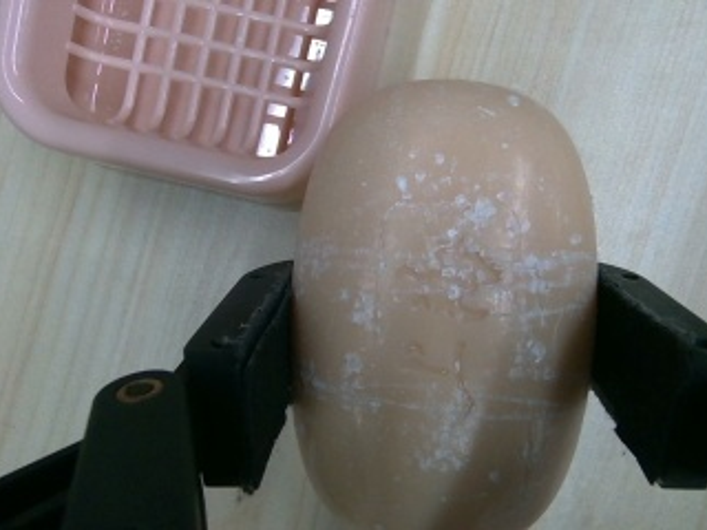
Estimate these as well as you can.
| the dish at [180, 91] depth (from camera) | 13 cm |
| pixel [20, 124] to the dish at [180, 91] dist | 4 cm |
| real distance pixel [606, 489] to pixel [60, 433] | 17 cm |
| pixel [60, 433] distance to camera | 16 cm |
| camera-to-pixel [557, 56] distance | 13 cm |
| more distant: pixel [674, 334] or pixel [606, 489] | Pixel [606, 489] |
| depth order pixel [9, 129] vs pixel [686, 58] - farther | Pixel [9, 129] |
| est. distance pixel [686, 58] to pixel [674, 334] | 11 cm |
